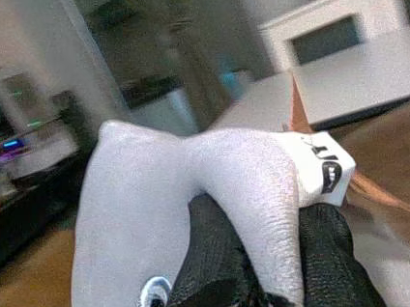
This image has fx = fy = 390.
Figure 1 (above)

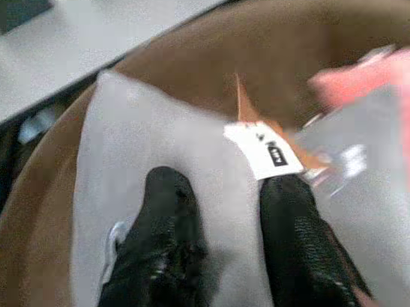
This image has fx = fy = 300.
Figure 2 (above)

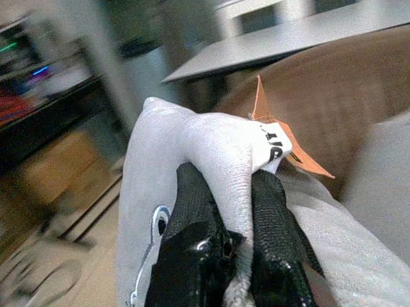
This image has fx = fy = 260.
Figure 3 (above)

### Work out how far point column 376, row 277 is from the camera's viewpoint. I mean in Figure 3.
3.3 inches

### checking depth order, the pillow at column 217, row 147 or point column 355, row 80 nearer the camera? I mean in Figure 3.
The pillow at column 217, row 147

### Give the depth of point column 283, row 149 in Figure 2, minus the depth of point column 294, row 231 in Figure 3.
1.0 inches

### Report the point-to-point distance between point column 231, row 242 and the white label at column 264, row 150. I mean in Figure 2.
1.1 inches

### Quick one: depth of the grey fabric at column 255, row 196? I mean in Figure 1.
2.8 inches

